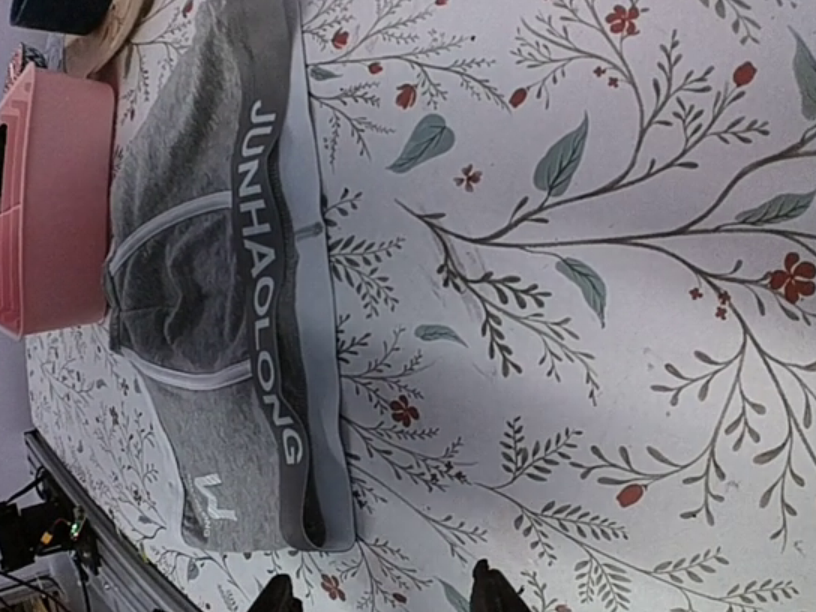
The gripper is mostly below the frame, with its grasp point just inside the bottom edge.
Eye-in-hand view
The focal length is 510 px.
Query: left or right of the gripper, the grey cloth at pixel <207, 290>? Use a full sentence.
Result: In the photo, the grey cloth at pixel <207, 290> is found to the left of the gripper.
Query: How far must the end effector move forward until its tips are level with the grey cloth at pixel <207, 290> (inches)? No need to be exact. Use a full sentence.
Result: The along-axis distance from the fingertips to the grey cloth at pixel <207, 290> works out to 9 in.
